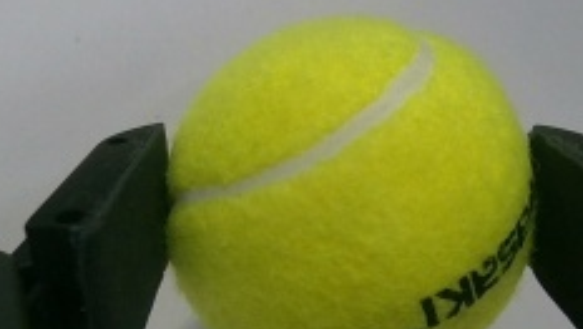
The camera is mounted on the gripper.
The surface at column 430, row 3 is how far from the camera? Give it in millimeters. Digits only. 237
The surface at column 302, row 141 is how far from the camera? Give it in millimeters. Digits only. 70
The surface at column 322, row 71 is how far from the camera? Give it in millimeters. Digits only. 73
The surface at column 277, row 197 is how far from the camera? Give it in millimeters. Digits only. 69
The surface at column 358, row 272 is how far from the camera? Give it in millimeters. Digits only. 66
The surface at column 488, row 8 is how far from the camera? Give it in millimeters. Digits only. 243
